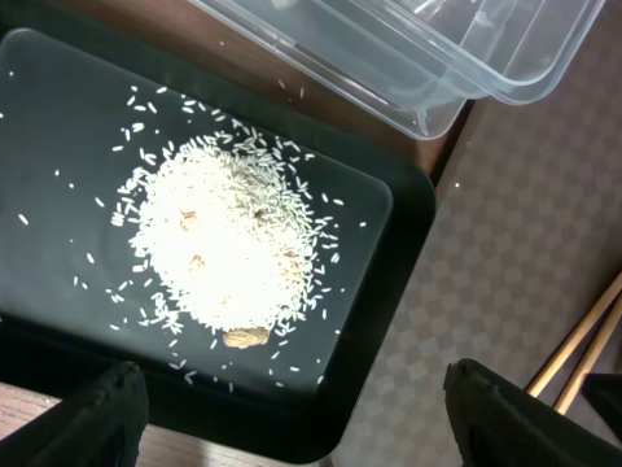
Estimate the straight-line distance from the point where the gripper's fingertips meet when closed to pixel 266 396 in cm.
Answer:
19.6

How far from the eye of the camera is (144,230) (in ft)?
0.81

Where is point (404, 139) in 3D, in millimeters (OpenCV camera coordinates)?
(60, -61, 276)

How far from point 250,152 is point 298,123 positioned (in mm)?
34

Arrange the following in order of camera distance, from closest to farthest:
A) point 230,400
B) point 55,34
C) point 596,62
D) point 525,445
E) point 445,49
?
1. point 525,445
2. point 445,49
3. point 55,34
4. point 230,400
5. point 596,62

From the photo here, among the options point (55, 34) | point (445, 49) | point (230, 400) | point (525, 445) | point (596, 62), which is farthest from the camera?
point (596, 62)

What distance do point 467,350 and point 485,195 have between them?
0.11 meters

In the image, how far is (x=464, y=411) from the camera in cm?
9.0

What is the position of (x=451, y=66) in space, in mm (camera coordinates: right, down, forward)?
(58, -69, 175)

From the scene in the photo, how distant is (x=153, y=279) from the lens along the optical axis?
25.2 cm

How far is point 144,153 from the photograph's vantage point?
24.4 cm

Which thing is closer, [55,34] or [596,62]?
[55,34]

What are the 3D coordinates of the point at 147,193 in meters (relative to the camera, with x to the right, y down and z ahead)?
(-0.098, -0.024, 0.246)

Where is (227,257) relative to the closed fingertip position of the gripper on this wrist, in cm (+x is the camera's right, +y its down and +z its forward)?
(-4.7, -1.9, 16.3)

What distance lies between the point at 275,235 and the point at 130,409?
17.8cm

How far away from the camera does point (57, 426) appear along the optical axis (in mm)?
64

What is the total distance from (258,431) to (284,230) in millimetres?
125

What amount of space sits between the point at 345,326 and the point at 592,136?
220 millimetres

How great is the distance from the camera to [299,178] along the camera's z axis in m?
0.26

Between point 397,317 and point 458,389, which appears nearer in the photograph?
point 458,389

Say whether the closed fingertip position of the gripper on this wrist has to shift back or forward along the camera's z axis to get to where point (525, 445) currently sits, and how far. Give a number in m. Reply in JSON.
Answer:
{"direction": "back", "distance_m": 0.026}

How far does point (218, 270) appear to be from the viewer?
0.845 feet

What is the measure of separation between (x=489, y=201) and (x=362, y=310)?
115 millimetres

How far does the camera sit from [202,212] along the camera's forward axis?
0.25 meters

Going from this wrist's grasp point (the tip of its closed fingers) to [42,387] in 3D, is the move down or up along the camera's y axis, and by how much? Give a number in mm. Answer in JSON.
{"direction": "down", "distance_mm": 47}

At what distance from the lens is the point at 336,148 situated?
26.3 centimetres
